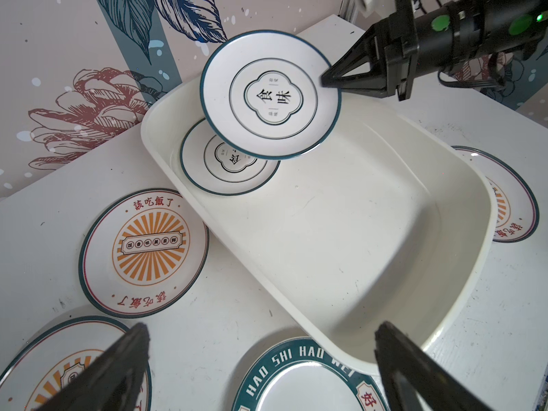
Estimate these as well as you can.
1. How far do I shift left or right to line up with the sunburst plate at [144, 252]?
The sideways correction needed to align the end effector with the sunburst plate at [144, 252] is 170 mm left.
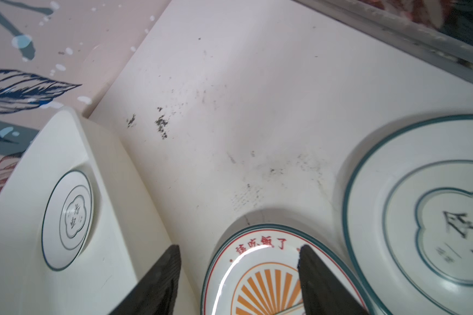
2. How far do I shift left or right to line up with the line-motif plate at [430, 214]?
The sideways correction needed to align the end effector with the line-motif plate at [430, 214] is 171 mm right.
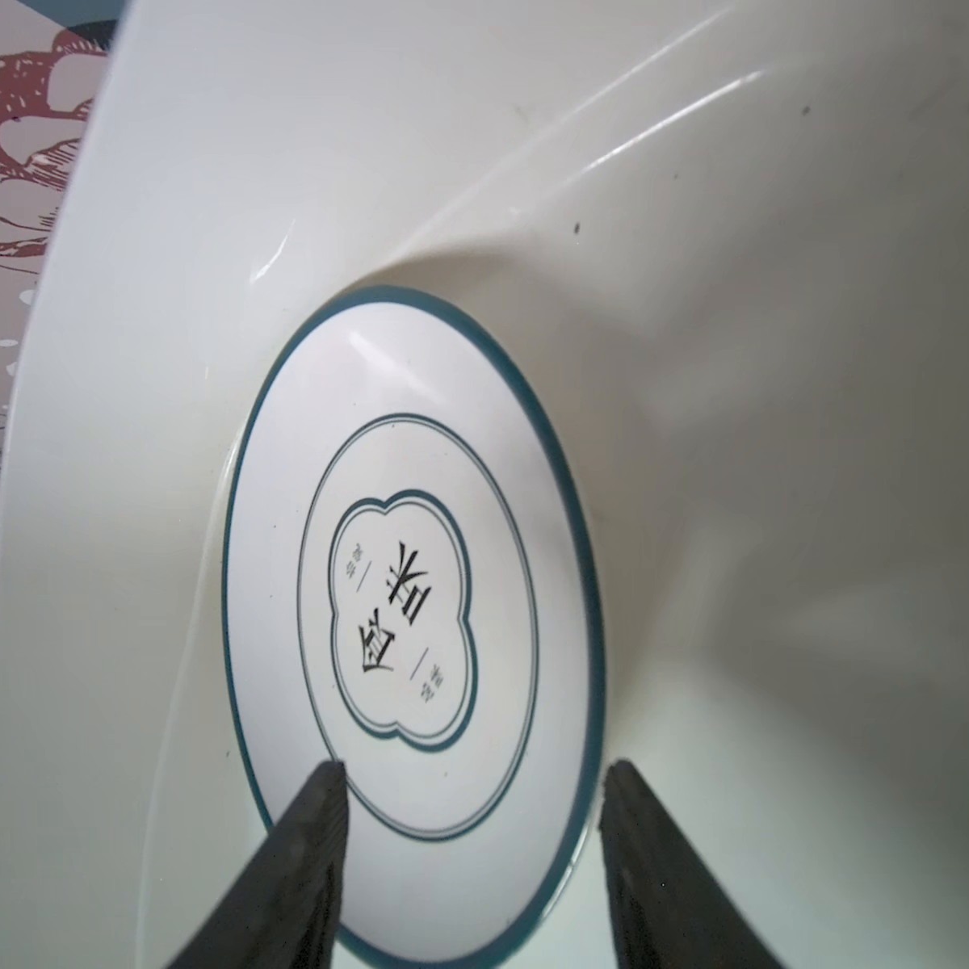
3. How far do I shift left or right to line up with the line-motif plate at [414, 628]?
The sideways correction needed to align the end effector with the line-motif plate at [414, 628] is 16 mm left.
